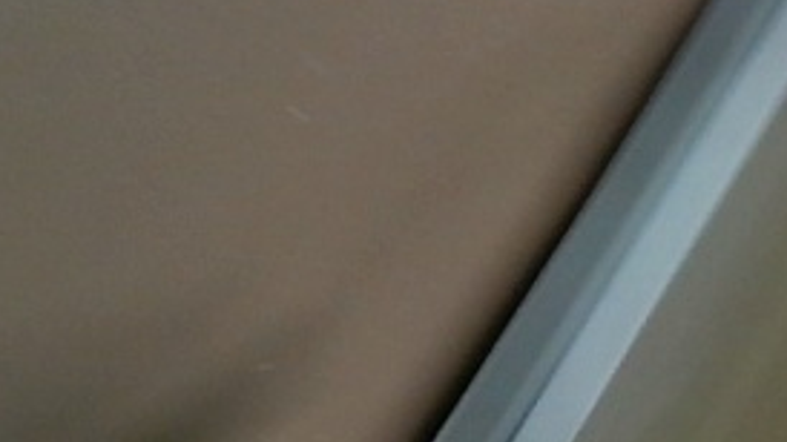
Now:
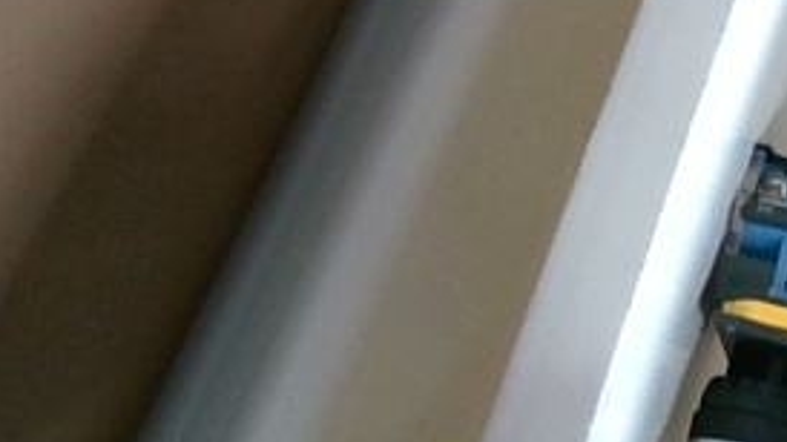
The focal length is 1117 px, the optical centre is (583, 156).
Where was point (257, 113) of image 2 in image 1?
[568, 167]
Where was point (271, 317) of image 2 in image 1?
[554, 335]
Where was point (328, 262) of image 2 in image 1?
[606, 298]
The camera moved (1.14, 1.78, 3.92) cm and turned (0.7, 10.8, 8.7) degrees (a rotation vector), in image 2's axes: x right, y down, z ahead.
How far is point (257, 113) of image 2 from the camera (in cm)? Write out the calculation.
Same point in image 1: (568, 167)
Lens distortion: small
Without the rotation = (568, 167) rotated by (-0.7, -10.8, -8.7) degrees = (358, 199)
Disparity in x = 358 - 257 = 101 px
Pixels from centre = 358 - 583 = -225 px
Depth = (focal length × move right - pixels from centre × move ahead) / disparity = (1117 × 1.14 - (-225) × 3.92) / 101 = (1273.38 - (-882)) / 101 = 2155.38 / 101 = 21.3 cm
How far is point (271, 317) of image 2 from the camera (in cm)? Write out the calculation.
Same point in image 1: (554, 335)
Lens distortion: small
Without the rotation = (554, 335) rotated by (-0.7, -10.8, -8.7) degrees = (370, 371)
Disparity in x = 370 - 271 = 99 px
Pixels from centre = 370 - 583 = -213 px
Depth = (focal length × move right - pixels from centre × move ahead) / disparity = (1117 × 1.14 - (-213) × 3.92) / 99 = (1273.38 - (-834.96)) / 99 = 2108.34 / 99 = 21.3 cm
